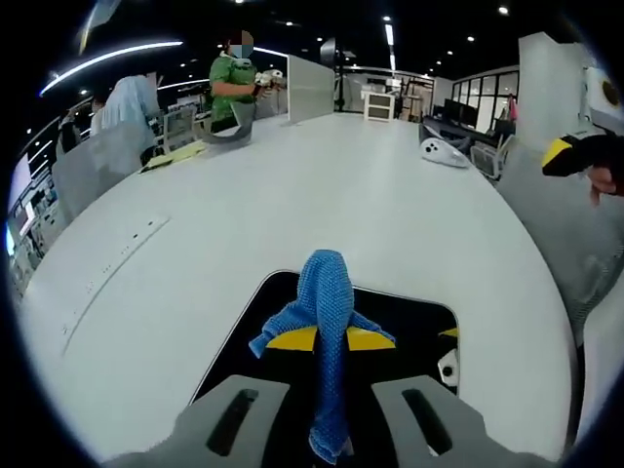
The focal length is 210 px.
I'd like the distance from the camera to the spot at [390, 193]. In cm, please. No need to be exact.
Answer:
30cm
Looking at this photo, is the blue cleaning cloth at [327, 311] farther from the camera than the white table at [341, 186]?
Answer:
no
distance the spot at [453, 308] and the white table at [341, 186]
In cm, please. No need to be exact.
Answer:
23cm
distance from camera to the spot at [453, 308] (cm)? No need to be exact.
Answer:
14cm
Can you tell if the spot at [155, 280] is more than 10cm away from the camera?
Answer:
yes
